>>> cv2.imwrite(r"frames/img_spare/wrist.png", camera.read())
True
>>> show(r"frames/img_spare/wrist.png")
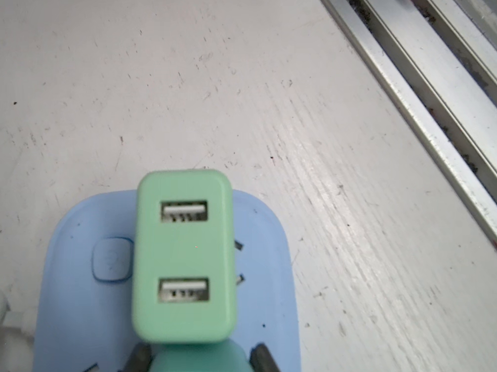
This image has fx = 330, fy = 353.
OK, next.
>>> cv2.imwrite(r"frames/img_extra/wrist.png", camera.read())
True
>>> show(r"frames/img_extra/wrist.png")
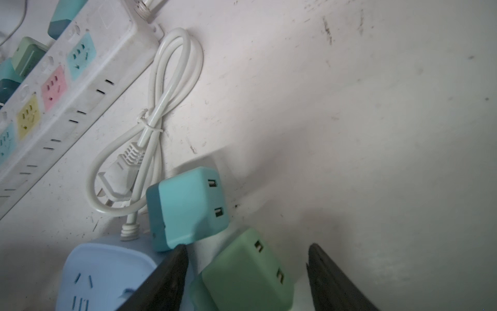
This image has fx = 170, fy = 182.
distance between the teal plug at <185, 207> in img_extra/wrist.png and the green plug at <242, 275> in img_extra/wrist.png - 5 cm
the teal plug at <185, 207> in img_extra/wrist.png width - 5 cm
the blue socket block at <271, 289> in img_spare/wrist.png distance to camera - 12 cm
